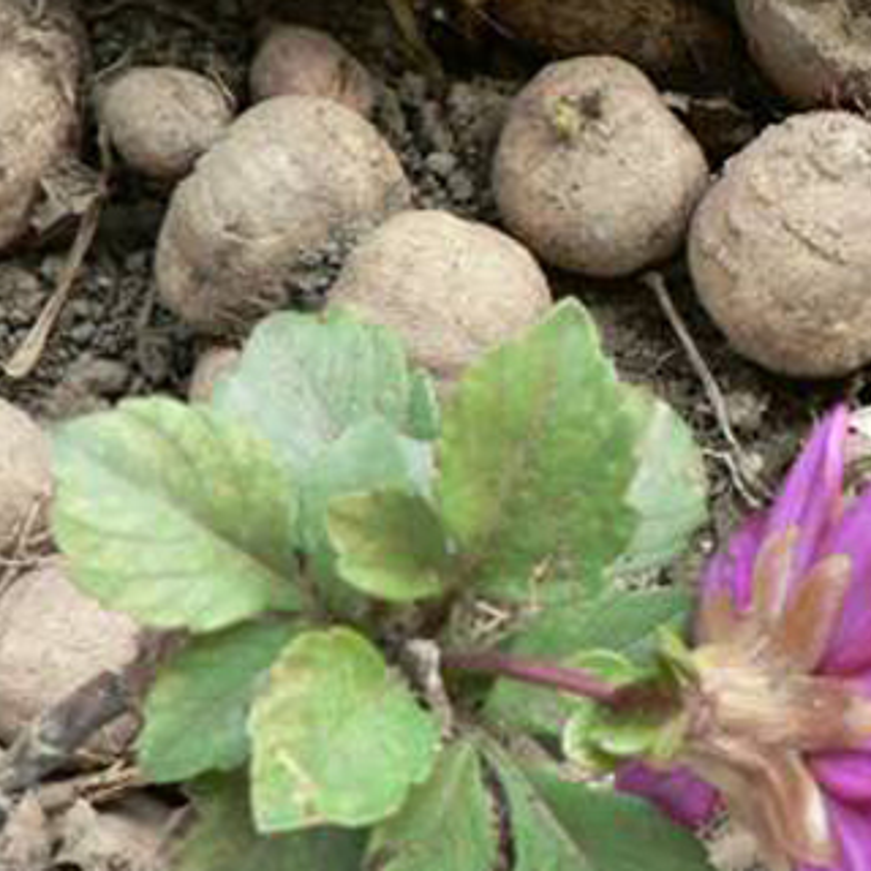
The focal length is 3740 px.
Planning a pinch grasp on the green leaf located at <540, 464>: how wide is it?

I'd estimate 1.3 inches.

please estimate depth for the plant stem located at <534, 673>

24.5 inches, roughly.

which one closer to camera, the green leaf located at <540, 464> or the brown tuber located at <820, 243>?

It's the green leaf.

I'd like the real length of the green leaf located at <540, 464>, please.

Looks like 1.9 inches.

